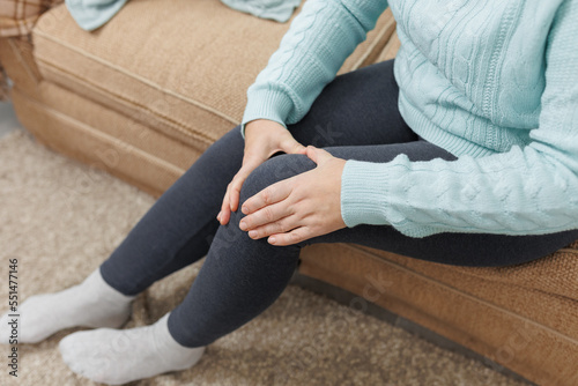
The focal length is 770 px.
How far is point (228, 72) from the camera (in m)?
1.472
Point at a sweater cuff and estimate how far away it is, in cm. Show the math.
Position in the image: (363, 193)
Endpoints: (362, 162), (365, 223)
Size in pixels = sqrt((365 - 362)**2 + (223 - 162)**2) = 61 px
Real size ~ 8.5 cm
Distance = focal length * real size / size in pixels = 770 * 8.5 / 61 = 107.3 cm
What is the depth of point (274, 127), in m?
1.205
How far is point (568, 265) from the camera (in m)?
1.180
